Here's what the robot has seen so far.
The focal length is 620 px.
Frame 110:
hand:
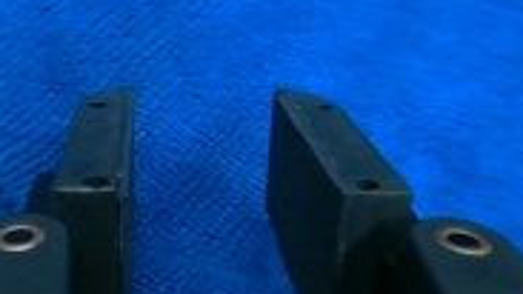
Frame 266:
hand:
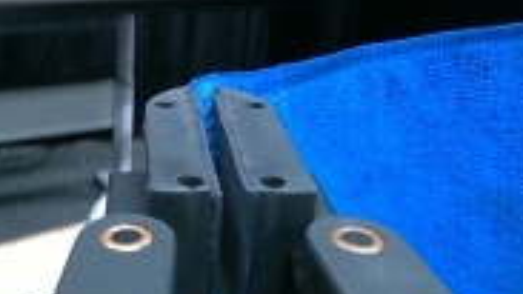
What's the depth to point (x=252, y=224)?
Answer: 8.0 cm
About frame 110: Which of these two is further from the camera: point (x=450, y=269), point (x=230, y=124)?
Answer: point (x=230, y=124)
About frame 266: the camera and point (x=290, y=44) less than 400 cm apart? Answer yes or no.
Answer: yes
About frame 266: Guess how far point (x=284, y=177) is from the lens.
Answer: 8.3 cm
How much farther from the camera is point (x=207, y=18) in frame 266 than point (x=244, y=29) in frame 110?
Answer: 236.3 cm
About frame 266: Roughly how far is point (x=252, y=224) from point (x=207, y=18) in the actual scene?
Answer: 252.1 cm
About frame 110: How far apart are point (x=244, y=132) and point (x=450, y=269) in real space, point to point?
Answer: 9.1 cm
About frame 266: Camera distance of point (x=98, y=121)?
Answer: 190.7 cm
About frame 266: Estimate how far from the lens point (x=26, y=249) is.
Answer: 54.1 cm
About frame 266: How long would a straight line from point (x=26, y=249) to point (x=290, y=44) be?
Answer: 121.1 cm
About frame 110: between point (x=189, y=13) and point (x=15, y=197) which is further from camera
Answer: point (x=189, y=13)
